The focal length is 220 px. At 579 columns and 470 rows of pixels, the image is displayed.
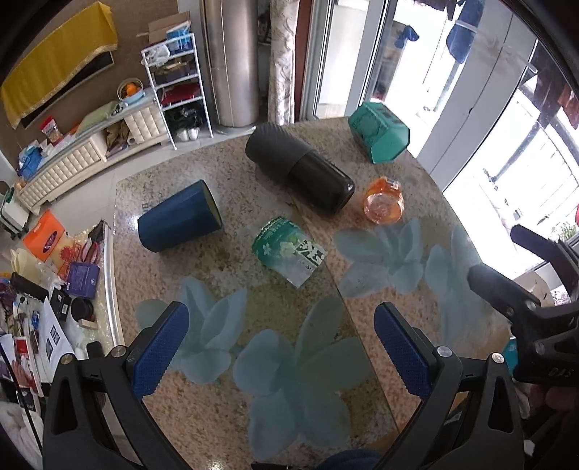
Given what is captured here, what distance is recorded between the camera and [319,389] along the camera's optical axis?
0.781ft

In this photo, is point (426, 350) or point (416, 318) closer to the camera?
point (426, 350)

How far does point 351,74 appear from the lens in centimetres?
135.8

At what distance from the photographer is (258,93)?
1.392m

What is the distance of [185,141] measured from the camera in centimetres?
148.6

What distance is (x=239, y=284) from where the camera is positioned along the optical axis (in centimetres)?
29.6

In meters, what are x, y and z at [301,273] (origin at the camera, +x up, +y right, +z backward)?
(-0.038, 0.019, -0.251)

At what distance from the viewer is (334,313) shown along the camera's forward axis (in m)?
0.283

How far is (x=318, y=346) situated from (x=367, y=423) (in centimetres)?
14.5

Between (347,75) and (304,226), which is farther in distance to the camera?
(347,75)

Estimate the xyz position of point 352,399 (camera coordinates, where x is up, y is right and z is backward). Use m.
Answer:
(-0.213, 0.090, -0.230)

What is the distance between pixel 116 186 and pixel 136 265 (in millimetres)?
212

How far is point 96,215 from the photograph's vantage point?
1.188 metres

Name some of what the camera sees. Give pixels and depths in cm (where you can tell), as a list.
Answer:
- orange jar (383, 205): 30.8 cm
- green-labelled glass jar (288, 249)
- blue cup (178, 221): 27.1 cm
- long black cylinder (298, 167): 30.6 cm
- speckled stone table (224, 415): 21.5 cm
- teal hexagonal box (377, 132): 34.2 cm

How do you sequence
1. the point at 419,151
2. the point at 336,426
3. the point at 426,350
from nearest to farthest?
the point at 426,350 < the point at 336,426 < the point at 419,151

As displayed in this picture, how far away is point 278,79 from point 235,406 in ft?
5.238

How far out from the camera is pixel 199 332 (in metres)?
0.264

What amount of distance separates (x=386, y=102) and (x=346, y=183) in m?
1.778
